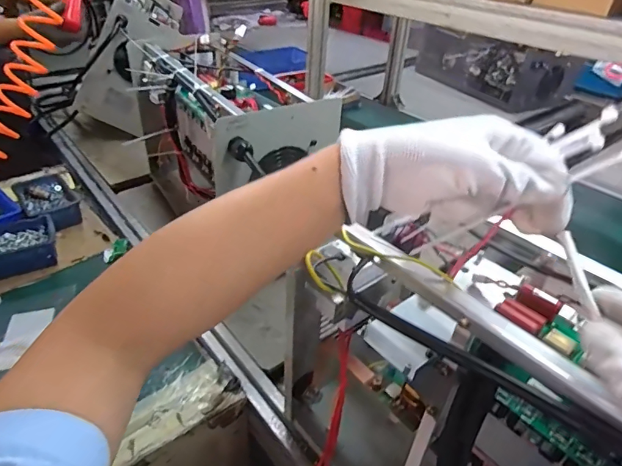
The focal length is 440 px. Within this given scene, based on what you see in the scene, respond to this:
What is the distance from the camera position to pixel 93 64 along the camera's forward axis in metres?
1.058

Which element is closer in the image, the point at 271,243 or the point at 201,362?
the point at 271,243

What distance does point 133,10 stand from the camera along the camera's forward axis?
3.561 ft

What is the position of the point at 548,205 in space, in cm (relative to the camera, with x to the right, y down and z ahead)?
(14.6, -1.7, 28.0)

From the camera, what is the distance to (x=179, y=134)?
0.836 metres

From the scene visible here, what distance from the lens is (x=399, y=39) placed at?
4.675 feet

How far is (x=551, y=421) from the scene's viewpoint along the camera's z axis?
0.301 m

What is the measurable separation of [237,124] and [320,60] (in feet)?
2.459

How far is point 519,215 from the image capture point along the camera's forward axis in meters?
0.303

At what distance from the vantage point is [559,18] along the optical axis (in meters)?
0.774

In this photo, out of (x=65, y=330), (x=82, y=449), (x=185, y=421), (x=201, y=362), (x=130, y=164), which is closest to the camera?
(x=82, y=449)

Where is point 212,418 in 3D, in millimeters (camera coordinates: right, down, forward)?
(-128, 238, 559)

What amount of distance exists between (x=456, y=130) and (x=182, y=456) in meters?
0.512

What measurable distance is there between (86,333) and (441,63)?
1.878 metres

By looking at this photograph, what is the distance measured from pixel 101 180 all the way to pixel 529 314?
995 mm

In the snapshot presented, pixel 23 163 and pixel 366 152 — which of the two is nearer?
pixel 366 152

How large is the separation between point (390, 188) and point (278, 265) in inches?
3.59

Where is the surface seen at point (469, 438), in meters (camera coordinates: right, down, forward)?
(0.106, 0.139, 0.303)

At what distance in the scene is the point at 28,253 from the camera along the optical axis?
2.378ft

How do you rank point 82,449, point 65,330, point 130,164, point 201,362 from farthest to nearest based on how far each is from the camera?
point 130,164, point 201,362, point 65,330, point 82,449

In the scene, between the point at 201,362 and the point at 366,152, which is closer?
the point at 366,152

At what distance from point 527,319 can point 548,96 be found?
1.430 m

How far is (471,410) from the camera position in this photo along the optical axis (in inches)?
12.03
